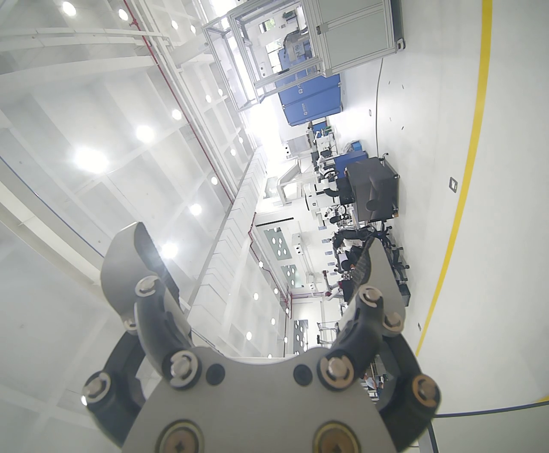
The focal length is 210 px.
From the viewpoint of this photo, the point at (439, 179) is 168.7 cm away.
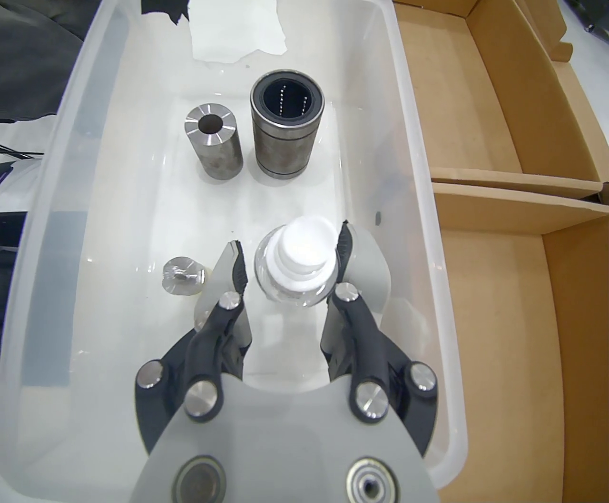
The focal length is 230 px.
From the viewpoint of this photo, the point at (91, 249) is 12.9 cm away.
